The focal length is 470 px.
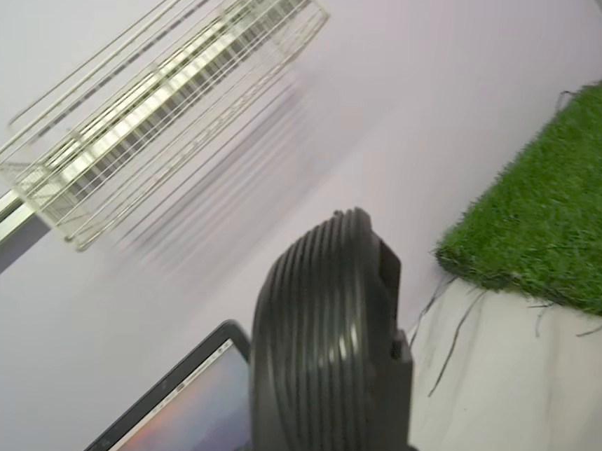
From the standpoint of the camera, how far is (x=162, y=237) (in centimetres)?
52.9

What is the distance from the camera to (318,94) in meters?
0.56

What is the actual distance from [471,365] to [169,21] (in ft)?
1.48

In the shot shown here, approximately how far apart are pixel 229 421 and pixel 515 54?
56.0cm

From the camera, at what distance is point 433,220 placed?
60.1cm

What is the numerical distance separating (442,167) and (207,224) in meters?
0.30

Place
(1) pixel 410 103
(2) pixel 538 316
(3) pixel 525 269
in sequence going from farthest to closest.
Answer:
(1) pixel 410 103 > (3) pixel 525 269 > (2) pixel 538 316

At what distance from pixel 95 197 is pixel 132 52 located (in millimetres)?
146

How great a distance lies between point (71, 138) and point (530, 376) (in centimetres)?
46.8

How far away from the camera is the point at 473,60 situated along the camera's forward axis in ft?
1.99

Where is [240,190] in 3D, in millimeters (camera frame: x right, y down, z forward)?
(-67, -38, 546)

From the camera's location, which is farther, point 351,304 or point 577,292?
point 577,292

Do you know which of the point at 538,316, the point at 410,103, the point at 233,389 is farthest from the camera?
the point at 410,103

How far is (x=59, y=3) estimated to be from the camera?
0.48 m

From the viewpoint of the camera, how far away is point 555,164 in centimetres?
53.6

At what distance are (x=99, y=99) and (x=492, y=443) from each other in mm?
468

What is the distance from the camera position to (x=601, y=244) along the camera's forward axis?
0.40 meters

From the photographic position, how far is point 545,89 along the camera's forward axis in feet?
2.08

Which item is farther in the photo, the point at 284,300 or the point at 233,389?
the point at 233,389

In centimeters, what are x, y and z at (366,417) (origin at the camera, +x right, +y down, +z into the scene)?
(1.0, 2.6, 6.9)

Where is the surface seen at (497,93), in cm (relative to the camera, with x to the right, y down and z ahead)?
(26.6, -16.8, 61.5)

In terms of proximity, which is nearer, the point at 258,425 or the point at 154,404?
the point at 258,425

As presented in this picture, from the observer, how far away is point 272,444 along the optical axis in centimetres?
7.1
